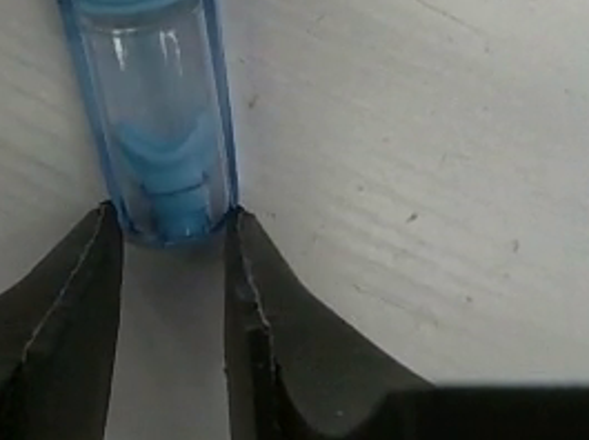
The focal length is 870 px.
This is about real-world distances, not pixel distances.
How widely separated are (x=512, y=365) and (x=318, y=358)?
0.087 metres

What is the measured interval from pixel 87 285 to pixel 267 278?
2.3 cm

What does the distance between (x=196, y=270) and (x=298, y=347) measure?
0.066 metres

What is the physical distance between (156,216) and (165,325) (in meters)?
0.025

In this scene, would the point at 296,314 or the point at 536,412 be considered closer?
the point at 536,412

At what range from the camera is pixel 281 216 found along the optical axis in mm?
153

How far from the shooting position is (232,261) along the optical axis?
13.5 centimetres

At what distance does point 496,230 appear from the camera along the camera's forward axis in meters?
0.157

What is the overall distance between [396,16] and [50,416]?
0.087 metres

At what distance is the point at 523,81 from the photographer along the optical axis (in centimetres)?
14.9

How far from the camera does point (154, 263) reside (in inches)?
6.07

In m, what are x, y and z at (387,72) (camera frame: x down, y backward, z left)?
(-0.025, -0.146, -0.015)

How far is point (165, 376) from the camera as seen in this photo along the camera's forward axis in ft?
0.530

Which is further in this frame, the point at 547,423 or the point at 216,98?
the point at 216,98

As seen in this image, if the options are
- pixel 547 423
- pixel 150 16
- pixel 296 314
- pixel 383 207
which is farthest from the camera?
pixel 383 207

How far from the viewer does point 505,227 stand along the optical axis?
0.157 m

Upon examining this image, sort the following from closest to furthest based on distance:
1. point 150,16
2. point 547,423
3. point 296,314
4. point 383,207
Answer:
point 547,423 < point 296,314 < point 150,16 < point 383,207

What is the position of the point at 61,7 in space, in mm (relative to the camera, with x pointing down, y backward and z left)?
(-33, -131, 36)

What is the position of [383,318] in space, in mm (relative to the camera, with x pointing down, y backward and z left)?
(17, -161, -16)

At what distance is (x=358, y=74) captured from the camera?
0.146 metres

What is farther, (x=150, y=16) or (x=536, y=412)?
(x=150, y=16)

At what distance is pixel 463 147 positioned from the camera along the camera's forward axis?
15.2 centimetres
